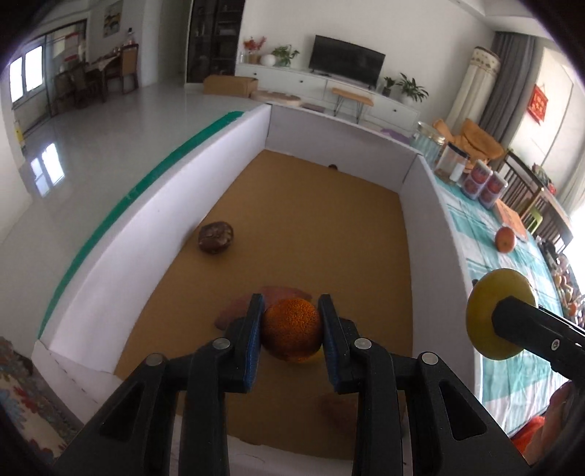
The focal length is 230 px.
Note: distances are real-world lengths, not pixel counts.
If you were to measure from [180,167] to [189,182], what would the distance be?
2.2cm

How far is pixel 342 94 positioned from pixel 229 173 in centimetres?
245.6

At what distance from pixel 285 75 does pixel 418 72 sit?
1664mm

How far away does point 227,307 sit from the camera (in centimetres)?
20.3

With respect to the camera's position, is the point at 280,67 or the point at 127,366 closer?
the point at 127,366

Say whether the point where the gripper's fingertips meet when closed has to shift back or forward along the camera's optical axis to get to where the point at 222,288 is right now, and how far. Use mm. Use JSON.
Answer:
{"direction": "forward", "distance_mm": 84}

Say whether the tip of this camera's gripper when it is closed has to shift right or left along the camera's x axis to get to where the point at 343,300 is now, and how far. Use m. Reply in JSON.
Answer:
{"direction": "right", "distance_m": 0.058}

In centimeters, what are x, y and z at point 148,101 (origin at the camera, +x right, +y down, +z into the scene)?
(-181.1, -180.6, 206.0)

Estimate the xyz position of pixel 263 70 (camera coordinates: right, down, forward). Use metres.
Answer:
(-0.326, -2.105, 2.173)

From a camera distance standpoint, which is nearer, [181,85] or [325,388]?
[325,388]

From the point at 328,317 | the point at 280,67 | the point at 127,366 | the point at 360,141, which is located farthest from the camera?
the point at 280,67

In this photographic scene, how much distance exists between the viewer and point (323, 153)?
390 mm

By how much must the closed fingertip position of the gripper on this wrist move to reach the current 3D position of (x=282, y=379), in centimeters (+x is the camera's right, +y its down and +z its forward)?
(-0.6, 8.3, 3.8)

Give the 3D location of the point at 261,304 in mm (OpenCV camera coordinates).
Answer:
(-14, 31, 109)

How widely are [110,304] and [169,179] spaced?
0.12 meters

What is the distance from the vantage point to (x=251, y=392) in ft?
0.51

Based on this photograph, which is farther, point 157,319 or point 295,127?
point 295,127

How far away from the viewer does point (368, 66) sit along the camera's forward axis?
197.3cm

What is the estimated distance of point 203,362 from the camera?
6.6cm

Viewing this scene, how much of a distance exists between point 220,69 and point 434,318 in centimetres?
328.2

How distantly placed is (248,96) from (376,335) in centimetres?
272.8

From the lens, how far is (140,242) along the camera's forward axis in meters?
0.16

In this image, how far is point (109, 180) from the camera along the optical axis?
3.637 feet

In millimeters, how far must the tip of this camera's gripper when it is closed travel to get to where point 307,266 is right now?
124

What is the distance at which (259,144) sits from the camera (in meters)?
0.37

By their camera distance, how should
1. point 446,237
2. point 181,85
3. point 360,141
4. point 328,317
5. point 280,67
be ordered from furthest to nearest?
point 181,85, point 280,67, point 360,141, point 446,237, point 328,317

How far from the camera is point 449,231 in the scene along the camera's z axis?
0.20 meters
